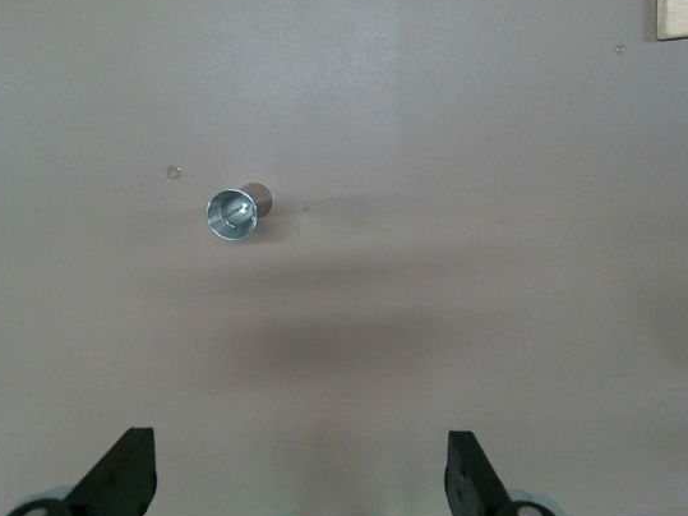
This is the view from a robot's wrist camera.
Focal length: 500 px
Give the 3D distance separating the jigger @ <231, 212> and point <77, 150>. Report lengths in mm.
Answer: 232 mm.
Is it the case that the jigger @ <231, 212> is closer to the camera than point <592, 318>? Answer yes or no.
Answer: Yes.
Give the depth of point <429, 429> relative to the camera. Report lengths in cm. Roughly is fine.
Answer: 64 cm.
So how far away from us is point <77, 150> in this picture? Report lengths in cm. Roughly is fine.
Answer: 56 cm.
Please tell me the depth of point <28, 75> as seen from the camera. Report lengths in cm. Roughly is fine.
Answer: 54 cm.
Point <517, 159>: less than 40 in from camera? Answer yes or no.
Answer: Yes.
